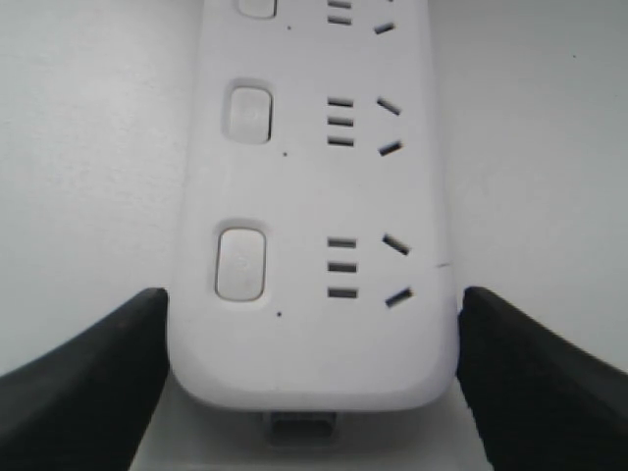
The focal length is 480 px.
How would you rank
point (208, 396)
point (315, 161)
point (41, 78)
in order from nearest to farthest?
point (208, 396)
point (315, 161)
point (41, 78)

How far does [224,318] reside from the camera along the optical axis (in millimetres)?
110

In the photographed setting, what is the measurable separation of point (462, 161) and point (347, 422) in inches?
3.69

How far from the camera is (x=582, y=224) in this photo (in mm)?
168

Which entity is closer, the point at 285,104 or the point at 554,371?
the point at 554,371

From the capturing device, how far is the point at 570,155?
177 mm

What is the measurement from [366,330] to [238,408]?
0.109 ft

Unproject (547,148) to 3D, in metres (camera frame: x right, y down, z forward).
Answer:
(0.085, -0.024, 0.176)

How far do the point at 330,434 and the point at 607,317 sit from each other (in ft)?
0.32

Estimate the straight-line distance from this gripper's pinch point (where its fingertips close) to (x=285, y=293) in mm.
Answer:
17

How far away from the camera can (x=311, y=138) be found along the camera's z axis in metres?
0.13

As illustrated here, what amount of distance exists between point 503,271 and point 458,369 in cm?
8.2

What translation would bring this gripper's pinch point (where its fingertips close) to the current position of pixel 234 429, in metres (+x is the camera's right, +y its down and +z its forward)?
(-0.022, 0.025, 0.008)

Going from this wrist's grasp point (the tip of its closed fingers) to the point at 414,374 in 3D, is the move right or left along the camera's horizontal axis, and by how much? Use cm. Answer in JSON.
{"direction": "right", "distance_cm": 2.1}

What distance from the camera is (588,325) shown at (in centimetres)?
15.5

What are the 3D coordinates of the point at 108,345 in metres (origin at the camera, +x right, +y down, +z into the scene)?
(-0.038, 0.025, 0.091)

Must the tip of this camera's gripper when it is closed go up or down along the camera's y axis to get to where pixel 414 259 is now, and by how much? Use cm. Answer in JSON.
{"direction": "up", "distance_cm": 2.0}

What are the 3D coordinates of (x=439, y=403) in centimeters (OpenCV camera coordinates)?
(2.5, 3.7, 9.4)

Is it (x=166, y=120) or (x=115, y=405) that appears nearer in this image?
(x=115, y=405)

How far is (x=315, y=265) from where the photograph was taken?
0.383ft

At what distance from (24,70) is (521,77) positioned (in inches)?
6.87

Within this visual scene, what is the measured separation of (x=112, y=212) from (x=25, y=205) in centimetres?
2.4

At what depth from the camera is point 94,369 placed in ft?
0.27

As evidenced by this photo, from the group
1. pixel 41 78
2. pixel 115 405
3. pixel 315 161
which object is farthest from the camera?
pixel 41 78

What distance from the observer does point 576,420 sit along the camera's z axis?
0.208ft

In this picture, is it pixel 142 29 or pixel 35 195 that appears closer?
pixel 35 195

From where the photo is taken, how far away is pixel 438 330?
94 millimetres
